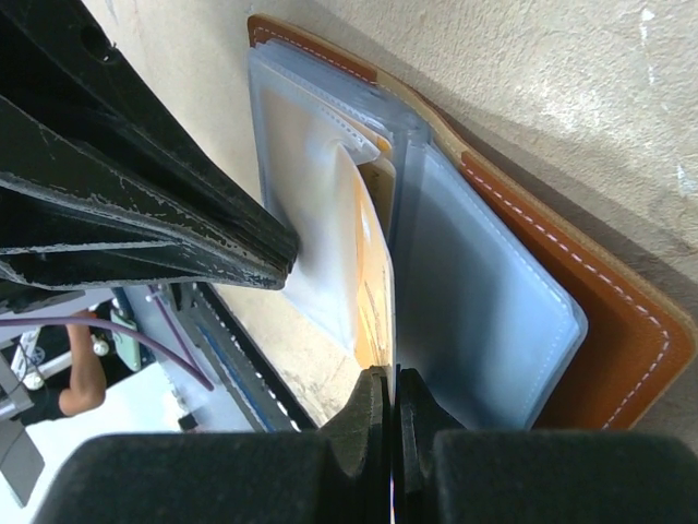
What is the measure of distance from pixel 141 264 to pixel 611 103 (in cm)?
14.7

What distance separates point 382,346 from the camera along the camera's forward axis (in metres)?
0.134

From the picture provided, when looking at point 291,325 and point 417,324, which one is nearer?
point 417,324

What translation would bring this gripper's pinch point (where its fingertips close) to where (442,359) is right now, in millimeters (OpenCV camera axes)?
(10, -2, -23)

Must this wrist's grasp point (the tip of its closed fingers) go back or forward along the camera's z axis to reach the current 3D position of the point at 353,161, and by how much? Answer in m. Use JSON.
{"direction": "back", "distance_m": 0.024}

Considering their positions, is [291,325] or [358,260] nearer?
[358,260]

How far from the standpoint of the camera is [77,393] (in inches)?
70.66

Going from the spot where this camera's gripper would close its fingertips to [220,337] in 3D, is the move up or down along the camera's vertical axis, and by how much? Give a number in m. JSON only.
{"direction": "down", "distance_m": 0.040}

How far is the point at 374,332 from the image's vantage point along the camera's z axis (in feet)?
0.459

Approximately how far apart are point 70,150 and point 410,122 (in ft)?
0.265

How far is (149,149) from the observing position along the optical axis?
0.135 m

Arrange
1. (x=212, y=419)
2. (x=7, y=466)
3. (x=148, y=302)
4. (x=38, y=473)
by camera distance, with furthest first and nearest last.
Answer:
(x=38, y=473), (x=7, y=466), (x=148, y=302), (x=212, y=419)

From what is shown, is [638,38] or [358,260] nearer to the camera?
[638,38]

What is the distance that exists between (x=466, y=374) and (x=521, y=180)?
4.9cm

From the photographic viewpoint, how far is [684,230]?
7.9 cm

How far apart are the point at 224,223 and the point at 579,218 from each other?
10.2cm

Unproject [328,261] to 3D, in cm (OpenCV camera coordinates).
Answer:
(-0.6, 0.0, 15.6)

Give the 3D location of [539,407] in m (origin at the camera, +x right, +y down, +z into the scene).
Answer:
(0.041, 0.031, 0.097)

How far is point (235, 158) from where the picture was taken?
0.246 meters

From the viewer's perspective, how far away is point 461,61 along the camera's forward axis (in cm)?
10.6

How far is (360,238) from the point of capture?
0.432 feet

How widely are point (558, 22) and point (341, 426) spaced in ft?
0.275

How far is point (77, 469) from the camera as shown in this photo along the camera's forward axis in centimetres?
3.5

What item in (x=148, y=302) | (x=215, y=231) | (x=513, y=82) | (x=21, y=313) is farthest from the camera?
(x=148, y=302)

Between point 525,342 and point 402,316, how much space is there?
0.154ft

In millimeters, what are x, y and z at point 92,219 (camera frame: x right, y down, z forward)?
(-74, -12, 145)

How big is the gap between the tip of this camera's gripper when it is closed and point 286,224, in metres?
0.060
